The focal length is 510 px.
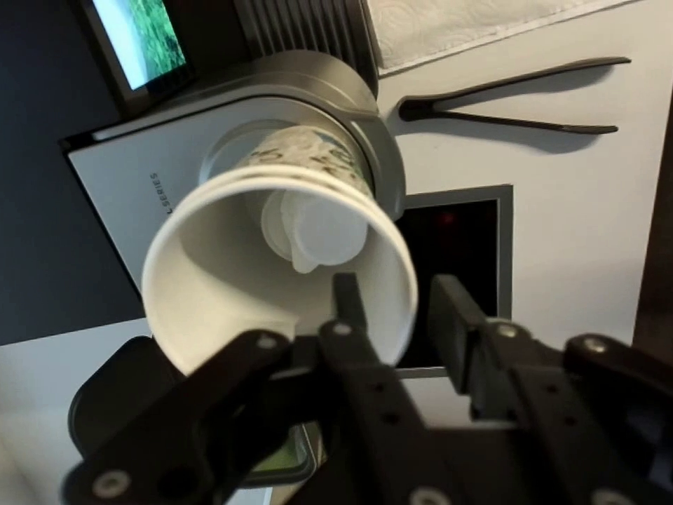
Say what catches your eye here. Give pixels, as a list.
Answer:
- cups [240, 280]

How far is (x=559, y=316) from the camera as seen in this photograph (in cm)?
69.3

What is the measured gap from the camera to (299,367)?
0.392 ft

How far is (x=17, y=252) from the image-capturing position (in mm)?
313

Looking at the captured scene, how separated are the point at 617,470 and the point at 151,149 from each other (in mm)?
259

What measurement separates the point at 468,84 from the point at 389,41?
0.318 feet

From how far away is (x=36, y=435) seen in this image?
2.848 ft

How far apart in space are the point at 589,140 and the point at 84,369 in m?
0.767

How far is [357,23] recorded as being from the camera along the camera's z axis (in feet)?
1.683

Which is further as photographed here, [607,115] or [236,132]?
[607,115]

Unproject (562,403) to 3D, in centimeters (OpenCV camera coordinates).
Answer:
(4.1, 2.7, 9.6)

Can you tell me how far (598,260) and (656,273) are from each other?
1156 mm

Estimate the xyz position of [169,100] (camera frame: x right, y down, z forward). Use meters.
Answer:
(-0.097, -0.088, 0.292)

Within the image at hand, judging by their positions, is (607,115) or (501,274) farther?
(501,274)

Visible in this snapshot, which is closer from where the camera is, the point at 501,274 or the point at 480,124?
the point at 480,124

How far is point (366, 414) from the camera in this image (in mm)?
90

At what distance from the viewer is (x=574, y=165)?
0.598m

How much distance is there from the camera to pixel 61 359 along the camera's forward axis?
2.562 feet
